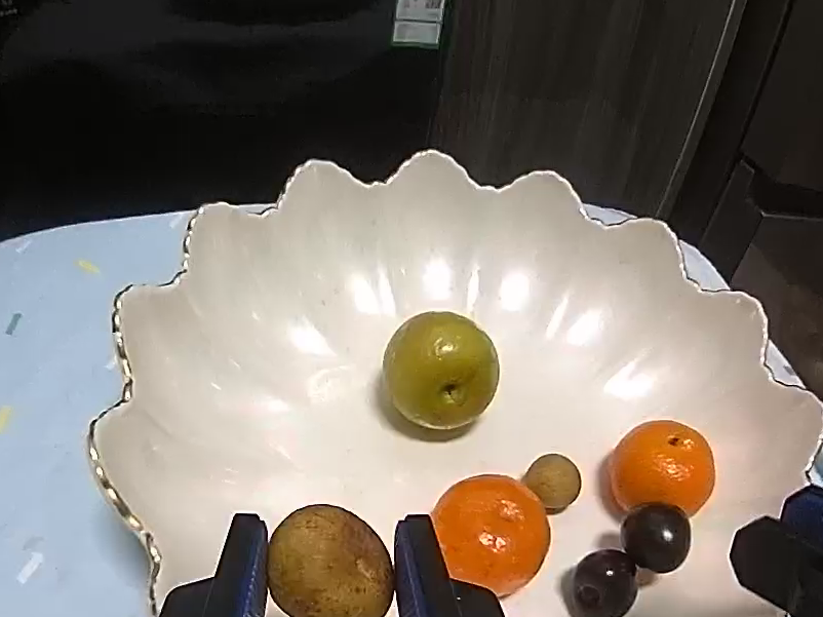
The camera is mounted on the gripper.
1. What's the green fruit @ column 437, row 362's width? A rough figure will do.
Around 2 inches.
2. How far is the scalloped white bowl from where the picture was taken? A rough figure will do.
Around 10 inches.
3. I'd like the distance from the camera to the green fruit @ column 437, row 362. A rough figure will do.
Around 10 inches.
